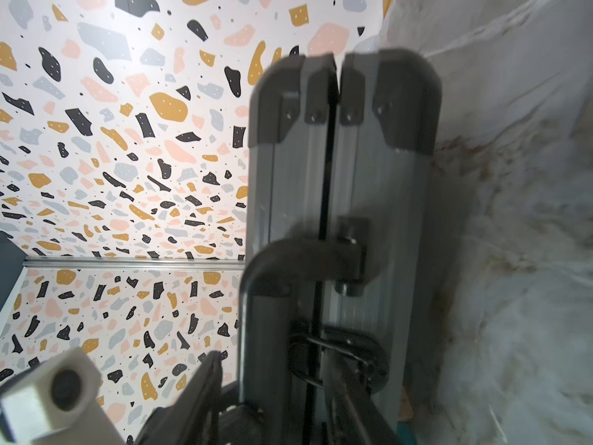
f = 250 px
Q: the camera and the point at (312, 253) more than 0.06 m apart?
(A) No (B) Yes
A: B
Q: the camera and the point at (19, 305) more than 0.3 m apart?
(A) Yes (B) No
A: A
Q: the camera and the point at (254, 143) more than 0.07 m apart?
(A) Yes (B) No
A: A
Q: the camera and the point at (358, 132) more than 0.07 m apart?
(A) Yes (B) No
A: A
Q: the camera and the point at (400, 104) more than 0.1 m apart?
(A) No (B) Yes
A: B
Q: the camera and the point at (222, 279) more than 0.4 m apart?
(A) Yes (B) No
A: A
